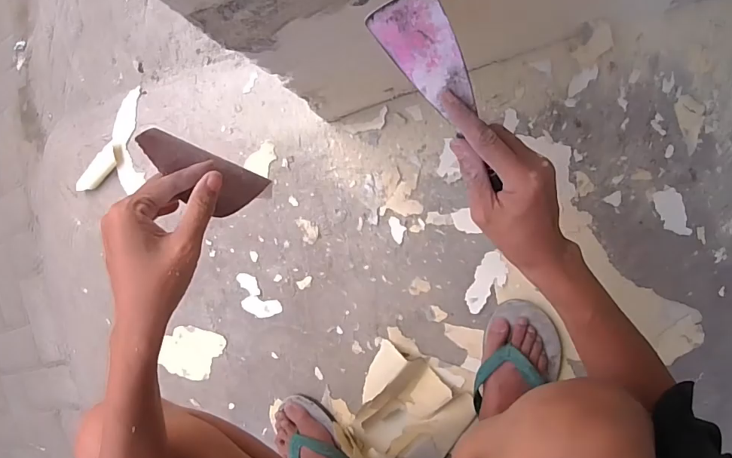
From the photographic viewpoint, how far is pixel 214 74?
27.54 inches

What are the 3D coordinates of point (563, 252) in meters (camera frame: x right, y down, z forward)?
(0.155, 0.019, 0.341)

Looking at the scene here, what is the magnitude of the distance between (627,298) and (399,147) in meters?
0.36

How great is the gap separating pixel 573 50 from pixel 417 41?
1.124 feet

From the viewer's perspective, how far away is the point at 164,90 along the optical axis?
72.0 cm

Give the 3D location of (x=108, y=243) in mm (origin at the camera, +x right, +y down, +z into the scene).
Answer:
(-175, 11, 281)

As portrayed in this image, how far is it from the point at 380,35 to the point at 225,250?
46.0cm

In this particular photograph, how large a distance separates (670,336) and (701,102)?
317 millimetres

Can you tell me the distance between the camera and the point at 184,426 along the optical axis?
0.36 metres

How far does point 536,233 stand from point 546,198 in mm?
27

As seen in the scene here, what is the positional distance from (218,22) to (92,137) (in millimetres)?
652

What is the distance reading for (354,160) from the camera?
0.60 m

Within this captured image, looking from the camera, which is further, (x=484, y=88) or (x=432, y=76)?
(x=484, y=88)

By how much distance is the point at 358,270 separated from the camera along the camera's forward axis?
61.5cm

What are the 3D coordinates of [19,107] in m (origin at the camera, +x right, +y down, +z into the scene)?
(-0.810, -0.279, 0.836)

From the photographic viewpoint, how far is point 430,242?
59.7 cm

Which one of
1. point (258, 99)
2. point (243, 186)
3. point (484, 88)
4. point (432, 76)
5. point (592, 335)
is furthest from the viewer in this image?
point (258, 99)

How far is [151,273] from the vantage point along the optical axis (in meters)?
0.27

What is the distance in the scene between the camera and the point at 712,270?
1.639 feet

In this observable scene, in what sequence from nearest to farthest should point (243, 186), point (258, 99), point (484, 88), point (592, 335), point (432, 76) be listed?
point (432, 76)
point (592, 335)
point (243, 186)
point (484, 88)
point (258, 99)

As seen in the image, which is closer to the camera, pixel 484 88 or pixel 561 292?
pixel 561 292

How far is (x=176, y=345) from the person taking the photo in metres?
0.69

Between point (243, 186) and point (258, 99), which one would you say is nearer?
point (243, 186)
